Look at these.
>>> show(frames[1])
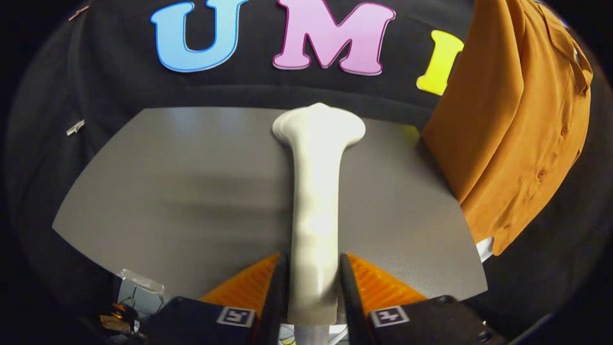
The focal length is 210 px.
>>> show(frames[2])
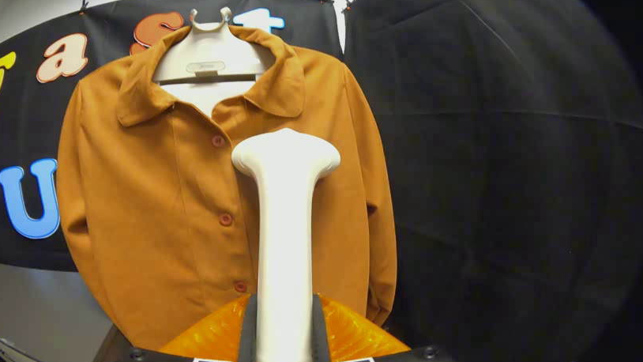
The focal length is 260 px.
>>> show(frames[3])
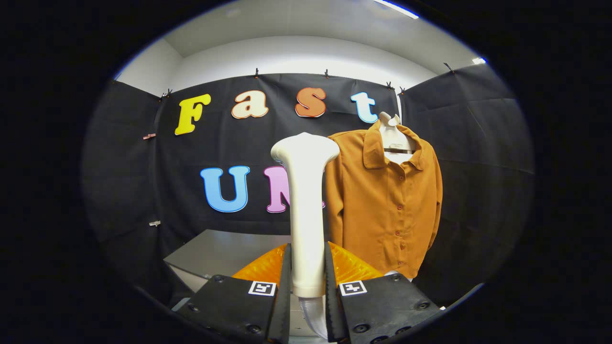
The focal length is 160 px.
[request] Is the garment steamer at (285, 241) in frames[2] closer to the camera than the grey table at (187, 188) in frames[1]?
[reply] yep
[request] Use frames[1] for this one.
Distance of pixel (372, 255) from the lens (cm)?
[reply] around 16.5 cm
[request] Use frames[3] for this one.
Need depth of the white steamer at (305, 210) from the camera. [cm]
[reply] around 13.4 cm
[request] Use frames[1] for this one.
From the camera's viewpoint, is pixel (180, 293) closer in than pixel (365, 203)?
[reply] yep
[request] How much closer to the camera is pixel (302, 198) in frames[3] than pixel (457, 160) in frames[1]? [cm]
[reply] 7.9 cm
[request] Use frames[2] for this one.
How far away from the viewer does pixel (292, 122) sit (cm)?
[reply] around 28.5 cm
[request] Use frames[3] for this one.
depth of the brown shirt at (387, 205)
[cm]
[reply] around 38.7 cm
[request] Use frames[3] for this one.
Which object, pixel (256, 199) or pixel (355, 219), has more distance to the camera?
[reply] pixel (256, 199)
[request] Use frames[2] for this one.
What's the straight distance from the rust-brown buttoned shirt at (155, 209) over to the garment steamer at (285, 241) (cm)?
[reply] around 18.3 cm
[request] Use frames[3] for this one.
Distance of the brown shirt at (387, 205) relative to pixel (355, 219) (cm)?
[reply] around 10.0 cm
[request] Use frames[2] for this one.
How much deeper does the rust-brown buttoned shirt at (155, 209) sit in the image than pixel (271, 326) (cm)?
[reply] around 12.8 cm
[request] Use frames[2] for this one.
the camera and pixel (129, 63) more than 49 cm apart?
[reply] nope
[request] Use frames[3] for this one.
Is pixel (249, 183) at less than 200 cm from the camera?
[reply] yep
